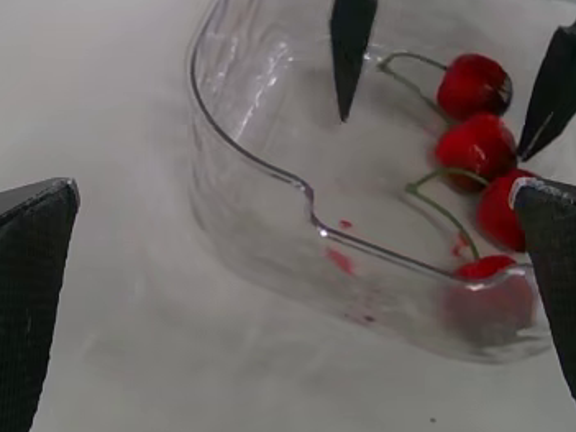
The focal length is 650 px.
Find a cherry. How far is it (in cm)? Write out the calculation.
Position in the image: (475, 86)
Edges: (440, 87), (511, 87)
Apparent span = 511 − 440 = 71 px
Actual span ≈ 2.8 cm
Depth = focal length × actual span ÷ apparent span = 650 × 2.8 ÷ 71 = 25.6 cm
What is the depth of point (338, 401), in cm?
20.0
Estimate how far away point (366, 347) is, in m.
0.212
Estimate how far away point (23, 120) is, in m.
0.256
